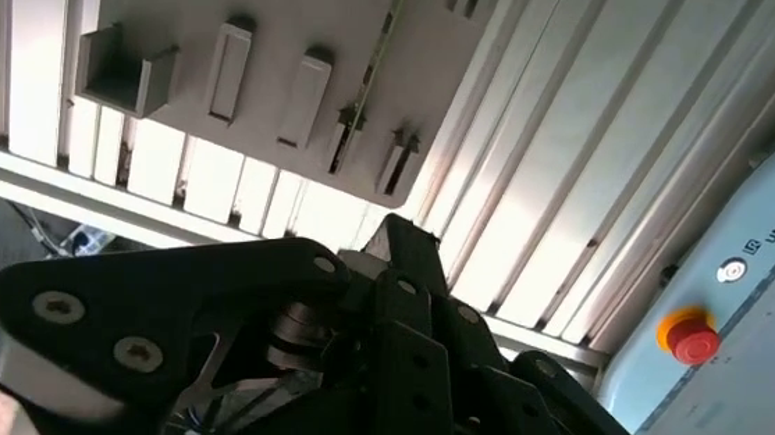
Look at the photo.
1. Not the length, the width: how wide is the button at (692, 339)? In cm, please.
2.8 cm
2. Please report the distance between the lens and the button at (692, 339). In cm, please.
34.5 cm
